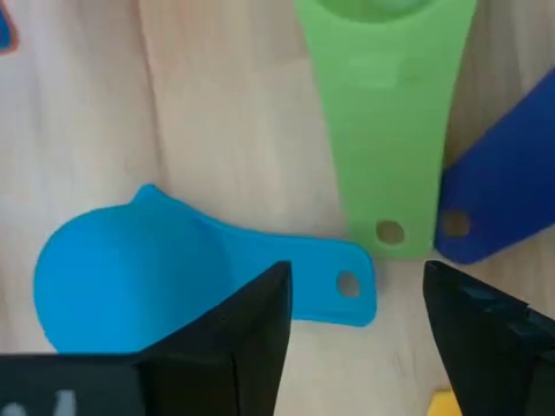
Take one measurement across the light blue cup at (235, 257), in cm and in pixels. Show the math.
Physical span ~ 12.3 cm
Edges: (35, 280), (353, 244)
Span in pixels = sqrt((353 - 35)**2 + (280 - 244)**2) = 320 px
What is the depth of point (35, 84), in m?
0.189
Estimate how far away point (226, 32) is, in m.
0.151
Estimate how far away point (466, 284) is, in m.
0.087
